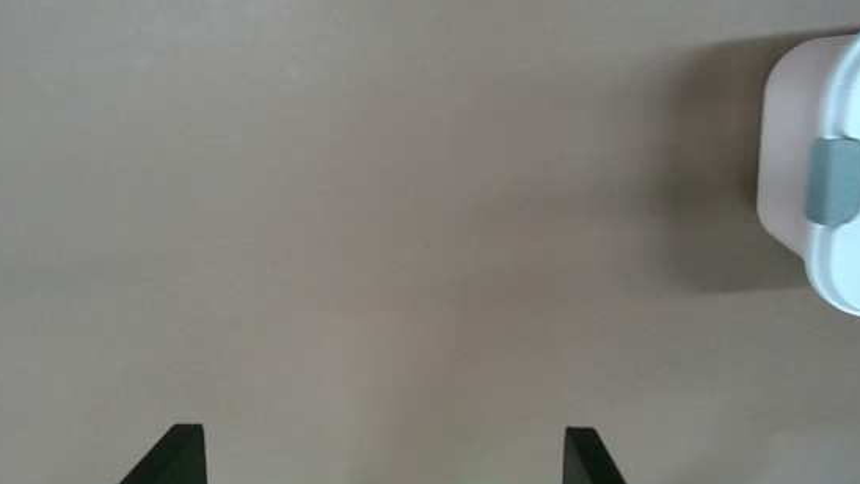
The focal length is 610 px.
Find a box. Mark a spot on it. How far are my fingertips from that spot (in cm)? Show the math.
Where the fingertips would meet: pixel (384, 460), depth ≈ 16.4 cm
Box: pixel (859, 170), depth ≈ 44.4 cm
Forward = object depth − fingertip depth = 44.4 − 16.4 = 28.0 cm
Right of the fingertips ≈ 33.2 cm
Down from the fingertips ≈ -10.6 cm
Straight-line distance = √(forward² + right² + down²) = √(28.0² + 33.2² + (-10.6)²) = 44.7 cm
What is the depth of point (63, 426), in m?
0.695
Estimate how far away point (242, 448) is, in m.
0.703
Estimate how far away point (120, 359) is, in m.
0.669
